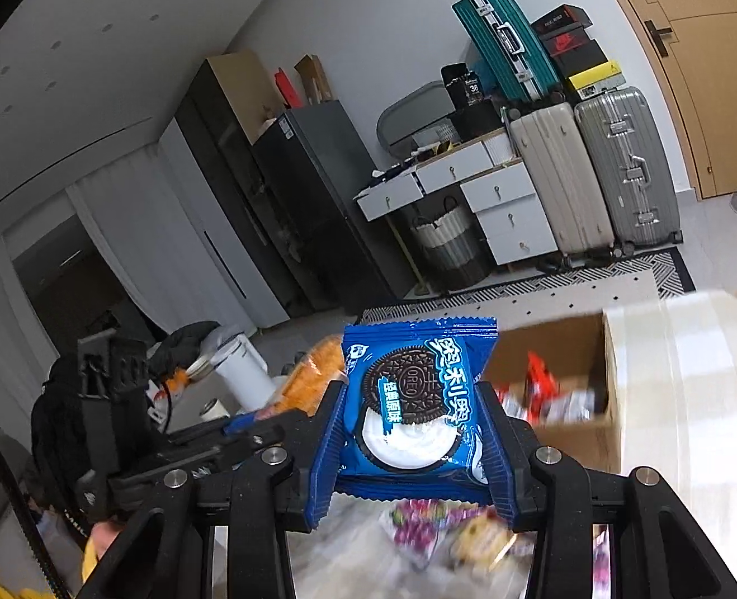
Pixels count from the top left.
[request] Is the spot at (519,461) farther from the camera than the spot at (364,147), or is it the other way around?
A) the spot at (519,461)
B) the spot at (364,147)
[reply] B
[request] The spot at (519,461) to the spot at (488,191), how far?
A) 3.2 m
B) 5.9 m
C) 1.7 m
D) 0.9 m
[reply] C
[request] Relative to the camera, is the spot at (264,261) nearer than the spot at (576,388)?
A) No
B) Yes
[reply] A
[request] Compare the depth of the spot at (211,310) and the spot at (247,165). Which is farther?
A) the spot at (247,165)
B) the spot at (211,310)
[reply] B
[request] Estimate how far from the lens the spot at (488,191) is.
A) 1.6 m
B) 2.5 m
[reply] A
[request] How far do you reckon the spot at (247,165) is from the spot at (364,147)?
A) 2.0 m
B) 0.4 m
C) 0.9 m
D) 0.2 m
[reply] C
